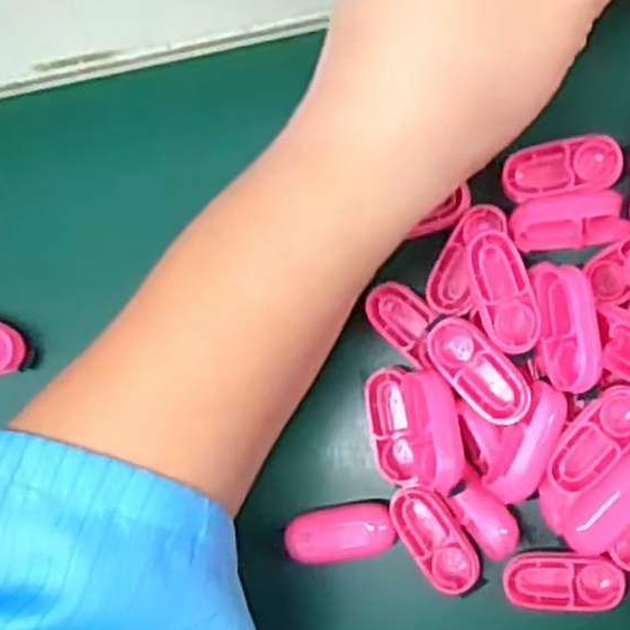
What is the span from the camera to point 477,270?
0.730ft

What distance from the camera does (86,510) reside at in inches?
7.67

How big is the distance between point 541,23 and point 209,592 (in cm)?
15.3

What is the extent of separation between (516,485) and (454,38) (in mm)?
111

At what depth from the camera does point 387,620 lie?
0.274 metres

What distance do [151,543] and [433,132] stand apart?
0.371ft

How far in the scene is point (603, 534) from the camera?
0.686 ft

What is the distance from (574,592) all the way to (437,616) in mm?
66

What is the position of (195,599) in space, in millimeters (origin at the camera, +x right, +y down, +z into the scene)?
(-28, 69, 201)

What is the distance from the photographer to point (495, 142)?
18.4 centimetres

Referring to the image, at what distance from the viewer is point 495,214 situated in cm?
23.4

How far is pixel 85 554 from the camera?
0.190m

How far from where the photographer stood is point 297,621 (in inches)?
10.76

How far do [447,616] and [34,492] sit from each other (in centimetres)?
14.4

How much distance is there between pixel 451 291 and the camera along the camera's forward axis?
238mm

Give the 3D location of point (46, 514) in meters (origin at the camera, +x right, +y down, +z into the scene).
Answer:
(-0.059, 0.046, 0.197)

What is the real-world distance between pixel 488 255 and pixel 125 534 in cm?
11.5

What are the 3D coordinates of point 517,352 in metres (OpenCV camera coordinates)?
(0.056, 0.011, 0.220)
